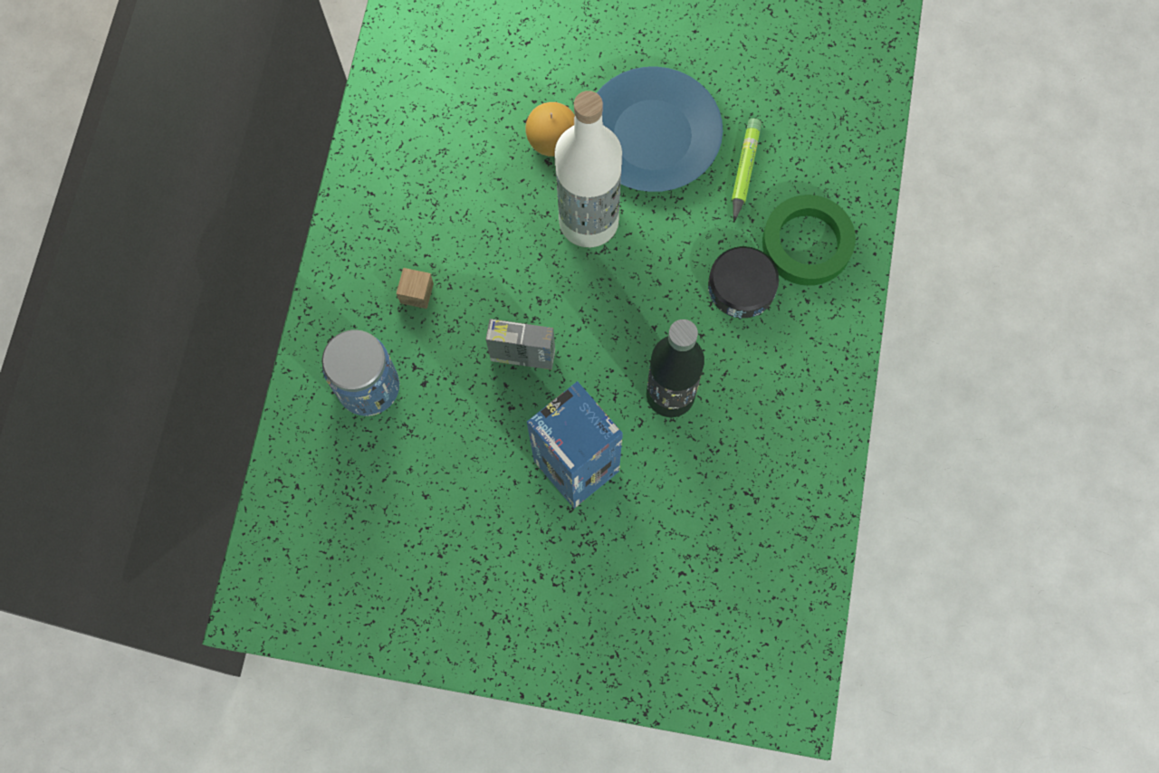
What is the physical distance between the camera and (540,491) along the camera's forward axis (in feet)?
5.168

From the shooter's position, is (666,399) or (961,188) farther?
(961,188)

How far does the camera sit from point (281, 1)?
190.5cm

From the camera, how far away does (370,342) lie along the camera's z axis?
1512 mm

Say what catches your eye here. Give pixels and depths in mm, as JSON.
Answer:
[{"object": "marker", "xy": [745, 166], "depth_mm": 1675}, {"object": "can", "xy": [742, 281], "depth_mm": 1611}]

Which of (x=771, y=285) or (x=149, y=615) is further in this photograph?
(x=149, y=615)

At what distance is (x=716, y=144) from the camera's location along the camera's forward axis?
66.15 inches

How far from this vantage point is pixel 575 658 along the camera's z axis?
1519mm

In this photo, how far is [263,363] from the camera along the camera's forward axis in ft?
6.933

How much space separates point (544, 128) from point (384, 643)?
25.84 inches

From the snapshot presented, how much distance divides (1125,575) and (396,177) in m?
1.483

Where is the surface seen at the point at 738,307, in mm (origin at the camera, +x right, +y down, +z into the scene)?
(193, -96, 1603)

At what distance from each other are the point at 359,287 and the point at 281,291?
537 mm

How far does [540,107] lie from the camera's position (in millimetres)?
1660

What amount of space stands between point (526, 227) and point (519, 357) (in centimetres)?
18.6

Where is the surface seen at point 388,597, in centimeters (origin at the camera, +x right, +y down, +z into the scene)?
(-22.3, 24.7, 154.1)

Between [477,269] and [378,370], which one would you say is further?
[477,269]

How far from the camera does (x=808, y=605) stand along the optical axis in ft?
5.032
